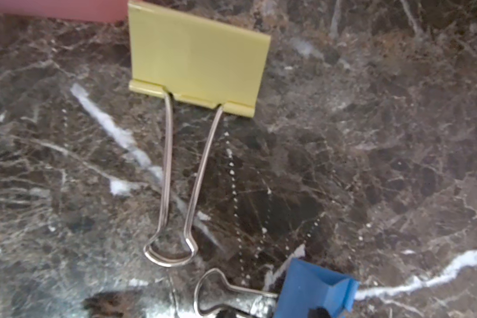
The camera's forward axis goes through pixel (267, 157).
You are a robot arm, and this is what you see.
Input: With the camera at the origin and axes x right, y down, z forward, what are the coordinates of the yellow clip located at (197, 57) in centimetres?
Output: [-2.7, -3.6, 11.2]
